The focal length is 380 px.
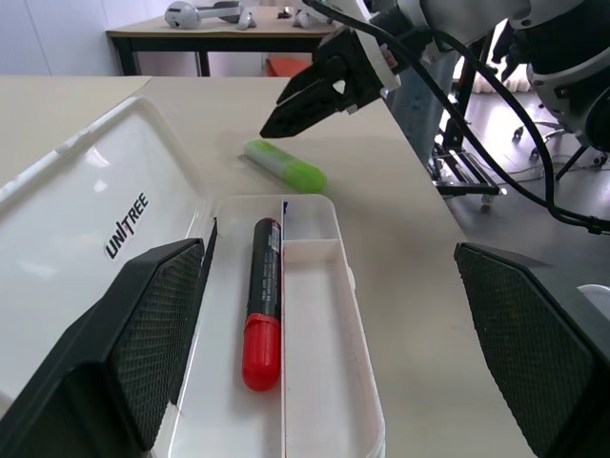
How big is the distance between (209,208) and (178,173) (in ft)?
0.10

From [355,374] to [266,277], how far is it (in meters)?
0.07

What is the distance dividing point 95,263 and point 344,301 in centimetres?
12.4

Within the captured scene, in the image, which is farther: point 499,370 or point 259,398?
point 259,398

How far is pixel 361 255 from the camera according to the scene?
25.0 centimetres

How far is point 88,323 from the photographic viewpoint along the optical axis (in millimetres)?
62

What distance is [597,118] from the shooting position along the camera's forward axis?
0.837 feet

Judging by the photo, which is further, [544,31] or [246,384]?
[544,31]

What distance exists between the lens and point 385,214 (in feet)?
0.96

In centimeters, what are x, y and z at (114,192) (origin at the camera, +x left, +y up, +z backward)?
(9.2, 1.8, -18.0)

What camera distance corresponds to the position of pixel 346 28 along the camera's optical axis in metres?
0.26

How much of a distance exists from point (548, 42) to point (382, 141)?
19.1 cm

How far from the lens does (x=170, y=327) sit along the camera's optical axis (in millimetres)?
77

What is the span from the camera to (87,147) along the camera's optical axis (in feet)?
0.56

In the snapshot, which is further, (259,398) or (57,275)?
(259,398)

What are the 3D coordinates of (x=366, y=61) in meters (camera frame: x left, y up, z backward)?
(-0.044, 0.120, -0.266)

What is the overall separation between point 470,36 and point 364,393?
23.9 centimetres

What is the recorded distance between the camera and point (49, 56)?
0.86 m

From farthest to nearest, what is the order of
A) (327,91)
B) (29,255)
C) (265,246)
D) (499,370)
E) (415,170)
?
(415,170) → (327,91) → (265,246) → (29,255) → (499,370)

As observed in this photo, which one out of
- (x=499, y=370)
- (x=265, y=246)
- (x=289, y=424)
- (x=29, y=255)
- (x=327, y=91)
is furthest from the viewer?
(x=327, y=91)

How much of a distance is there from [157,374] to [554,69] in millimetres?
305

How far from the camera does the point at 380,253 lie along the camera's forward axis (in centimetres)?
25.2

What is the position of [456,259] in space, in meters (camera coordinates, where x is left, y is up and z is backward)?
(-0.043, -0.008, -0.106)
